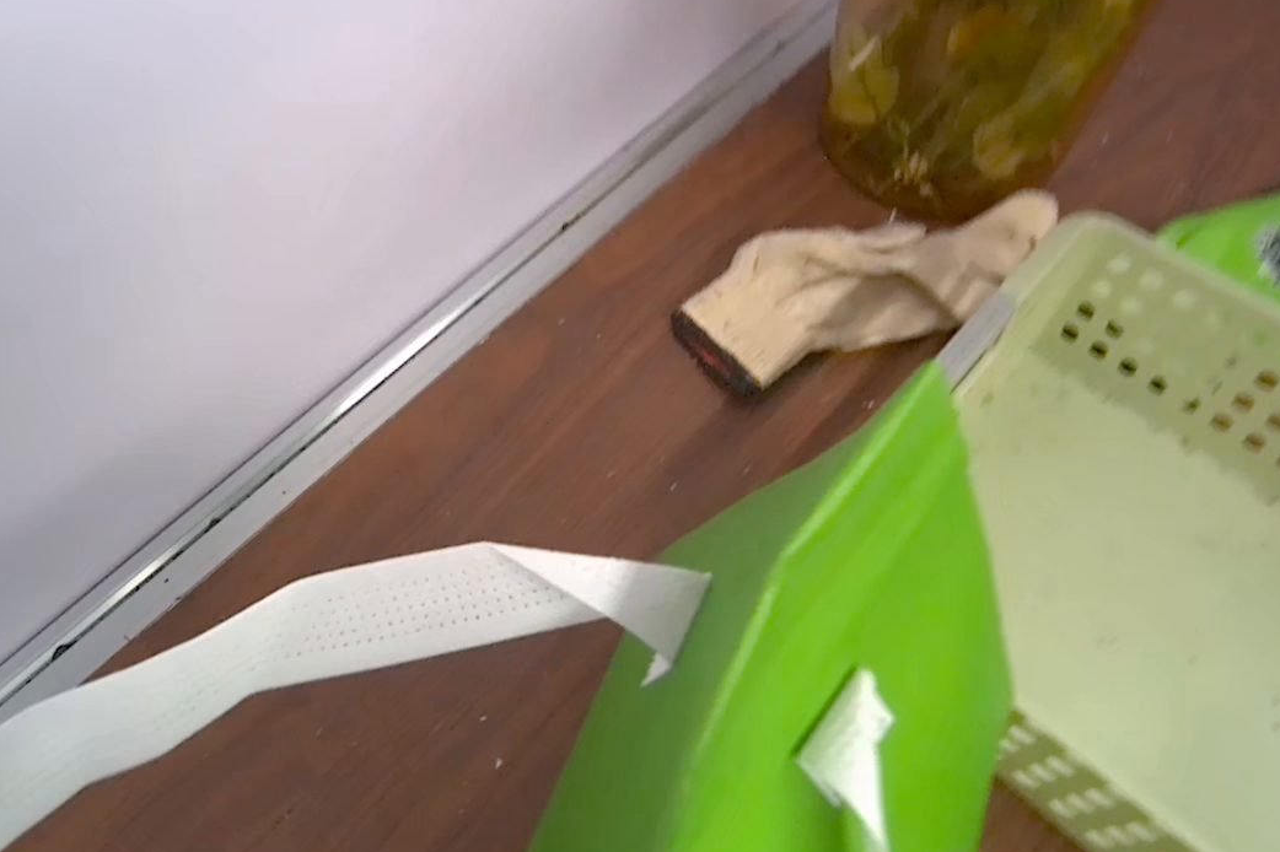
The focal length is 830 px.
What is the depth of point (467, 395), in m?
0.46
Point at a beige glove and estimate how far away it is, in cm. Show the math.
Position in the image: (812, 287)
Edges: (680, 340), (1057, 213)
Size in pixels = √((1057 − 680)² + (340 − 213)²) = 398 px
Actual size ≈ 22.0 cm
Distance = focal length × actual size ÷ size in pixels = 830 × 22.0 ÷ 398 = 45.9 cm
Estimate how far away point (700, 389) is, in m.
0.45
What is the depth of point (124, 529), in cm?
41.5
